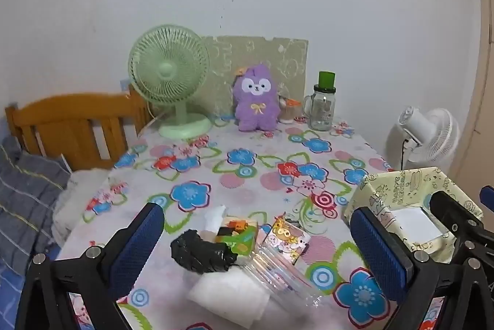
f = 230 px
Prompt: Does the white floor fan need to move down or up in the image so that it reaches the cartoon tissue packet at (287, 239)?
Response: down

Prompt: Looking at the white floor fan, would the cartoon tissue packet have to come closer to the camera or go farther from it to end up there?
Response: farther

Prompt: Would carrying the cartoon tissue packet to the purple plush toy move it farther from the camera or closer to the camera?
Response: farther

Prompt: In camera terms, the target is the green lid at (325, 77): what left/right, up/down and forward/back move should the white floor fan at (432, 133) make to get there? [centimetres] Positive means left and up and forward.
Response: +48.5, +16.3, -4.4

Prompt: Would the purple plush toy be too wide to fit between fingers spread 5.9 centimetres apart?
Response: yes

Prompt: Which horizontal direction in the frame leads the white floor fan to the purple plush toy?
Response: left

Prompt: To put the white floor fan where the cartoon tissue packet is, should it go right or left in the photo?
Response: left

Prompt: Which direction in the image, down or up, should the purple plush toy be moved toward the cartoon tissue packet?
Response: down

